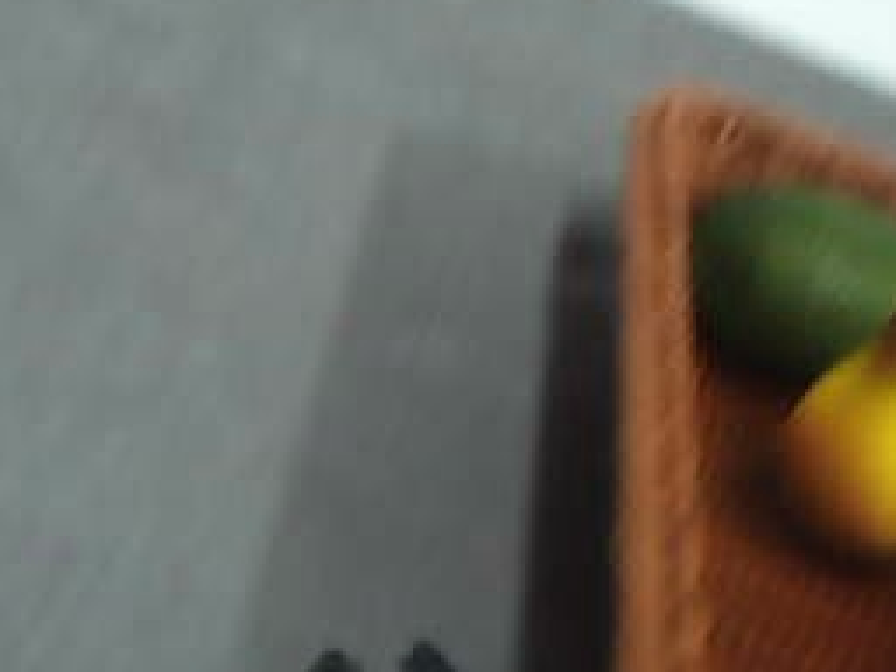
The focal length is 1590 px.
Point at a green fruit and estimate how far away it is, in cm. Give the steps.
Pixel: (803, 267)
Edges: (775, 371), (834, 195)
Apparent size = √((834 − 775)² + (371 − 195)²) = 186 px
Physical size ≈ 5.4 cm
Distance from the camera = focal length × physical size / apparent size = 1590 × 5.4 / 186 = 46.2 cm
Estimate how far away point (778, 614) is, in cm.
37.2
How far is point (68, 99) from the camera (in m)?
0.463
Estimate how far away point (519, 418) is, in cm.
41.6
